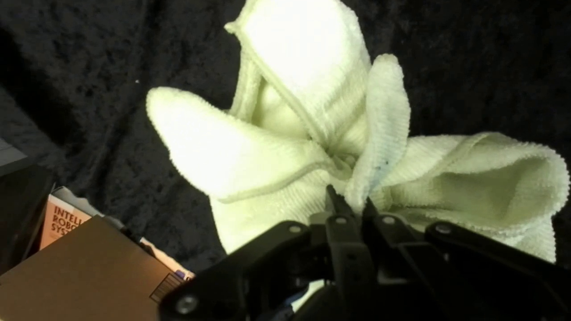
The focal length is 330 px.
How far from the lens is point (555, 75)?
169 millimetres

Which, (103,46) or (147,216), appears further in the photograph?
(147,216)

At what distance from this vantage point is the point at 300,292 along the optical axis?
4.85 inches

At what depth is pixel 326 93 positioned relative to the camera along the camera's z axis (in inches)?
6.54

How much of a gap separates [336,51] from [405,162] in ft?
0.213

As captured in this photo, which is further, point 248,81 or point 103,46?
point 103,46

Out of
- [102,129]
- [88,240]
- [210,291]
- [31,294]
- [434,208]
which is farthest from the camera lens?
[88,240]

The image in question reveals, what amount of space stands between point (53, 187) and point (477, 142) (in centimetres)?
92.5

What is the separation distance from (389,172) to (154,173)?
179 mm

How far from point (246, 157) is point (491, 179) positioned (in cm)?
11.6

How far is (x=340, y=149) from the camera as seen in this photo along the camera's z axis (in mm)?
171

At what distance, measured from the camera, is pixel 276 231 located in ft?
0.390

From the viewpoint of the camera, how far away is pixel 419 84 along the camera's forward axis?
18.6cm

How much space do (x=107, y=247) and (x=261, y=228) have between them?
0.655m

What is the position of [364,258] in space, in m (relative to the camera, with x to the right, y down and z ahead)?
(0.023, 0.029, 0.097)

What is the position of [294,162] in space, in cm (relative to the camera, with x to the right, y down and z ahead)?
(0.4, 0.0, 16.6)

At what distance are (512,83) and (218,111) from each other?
158 millimetres

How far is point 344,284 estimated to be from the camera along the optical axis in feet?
0.279

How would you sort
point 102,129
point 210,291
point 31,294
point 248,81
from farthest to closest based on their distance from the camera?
1. point 31,294
2. point 102,129
3. point 248,81
4. point 210,291

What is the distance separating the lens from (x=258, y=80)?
180 mm

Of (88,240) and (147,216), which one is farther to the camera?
(88,240)

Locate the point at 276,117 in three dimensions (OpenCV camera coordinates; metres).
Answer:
(-0.006, -0.025, 0.184)

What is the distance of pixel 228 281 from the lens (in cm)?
9.3
